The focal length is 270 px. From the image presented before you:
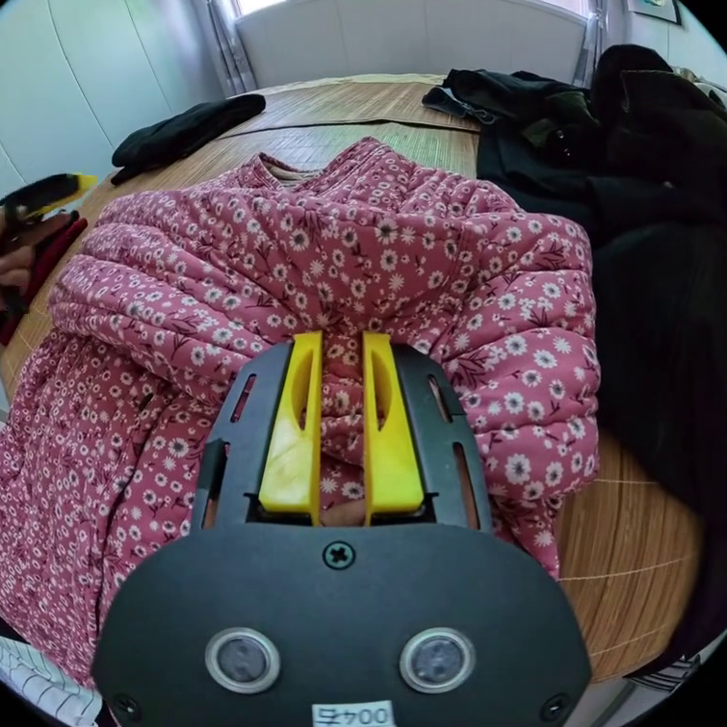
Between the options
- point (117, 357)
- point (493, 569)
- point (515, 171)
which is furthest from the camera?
point (515, 171)

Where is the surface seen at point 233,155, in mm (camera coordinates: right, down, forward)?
(-296, -482, 464)

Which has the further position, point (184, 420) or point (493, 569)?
point (184, 420)

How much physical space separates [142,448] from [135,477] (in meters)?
0.024

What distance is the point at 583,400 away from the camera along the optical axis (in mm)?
112

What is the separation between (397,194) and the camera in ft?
0.840

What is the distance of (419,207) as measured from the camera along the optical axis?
0.239 meters

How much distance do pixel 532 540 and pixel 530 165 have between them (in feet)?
1.581

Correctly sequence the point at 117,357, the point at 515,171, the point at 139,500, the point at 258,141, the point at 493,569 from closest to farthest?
the point at 493,569, the point at 139,500, the point at 117,357, the point at 515,171, the point at 258,141

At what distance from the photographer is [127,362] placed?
0.618ft

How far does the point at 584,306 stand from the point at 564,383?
2.38 inches

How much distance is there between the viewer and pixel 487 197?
21.6cm

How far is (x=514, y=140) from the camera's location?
35.7 cm

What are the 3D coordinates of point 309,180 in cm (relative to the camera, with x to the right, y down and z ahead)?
(-6.9, -24.1, 30.1)

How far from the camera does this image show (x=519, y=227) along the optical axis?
0.522 feet

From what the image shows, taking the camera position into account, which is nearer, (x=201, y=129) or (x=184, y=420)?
(x=184, y=420)

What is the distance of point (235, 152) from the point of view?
1.546ft

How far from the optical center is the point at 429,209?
0.760 ft

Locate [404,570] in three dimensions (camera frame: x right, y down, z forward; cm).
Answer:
(0.9, 4.1, 4.4)

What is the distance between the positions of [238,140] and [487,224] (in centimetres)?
74.4

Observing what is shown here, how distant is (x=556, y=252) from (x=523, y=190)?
0.225m

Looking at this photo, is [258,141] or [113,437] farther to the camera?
[258,141]

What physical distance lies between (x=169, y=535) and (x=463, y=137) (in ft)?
2.353
